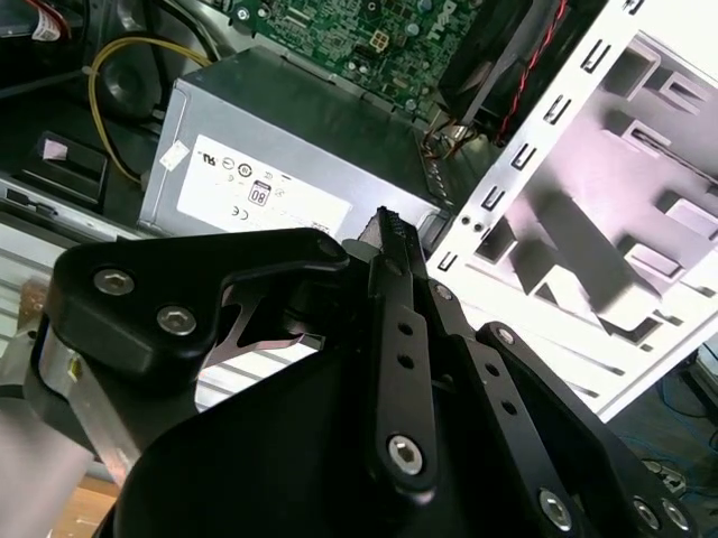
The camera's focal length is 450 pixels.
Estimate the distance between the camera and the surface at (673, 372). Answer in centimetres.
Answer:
114.7 cm
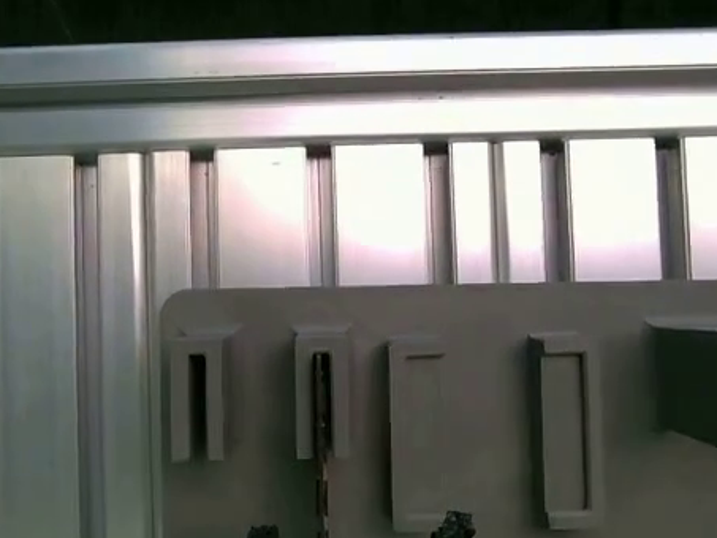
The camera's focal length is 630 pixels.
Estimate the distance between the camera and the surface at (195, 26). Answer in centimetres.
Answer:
100.5 cm
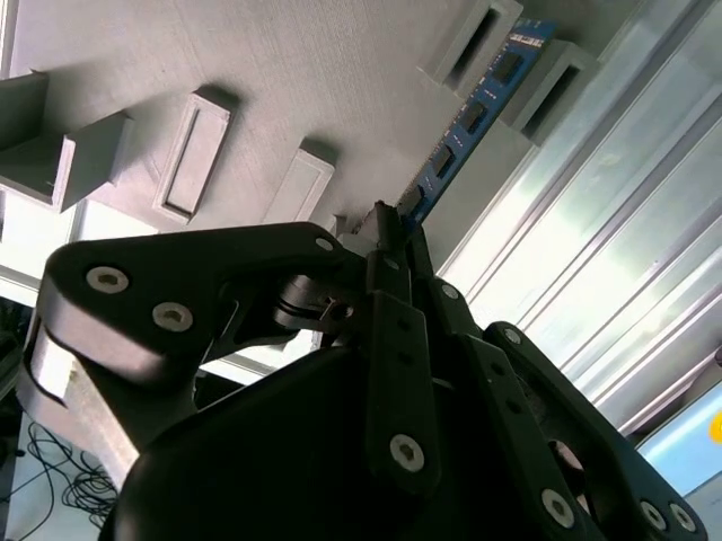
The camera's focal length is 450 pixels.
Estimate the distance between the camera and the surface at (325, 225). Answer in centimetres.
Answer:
21.6 cm
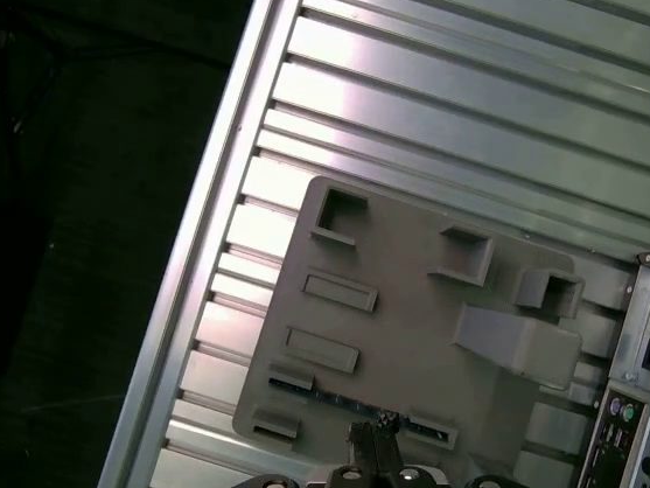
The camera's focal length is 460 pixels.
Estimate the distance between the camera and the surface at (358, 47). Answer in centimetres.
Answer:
37.5 cm
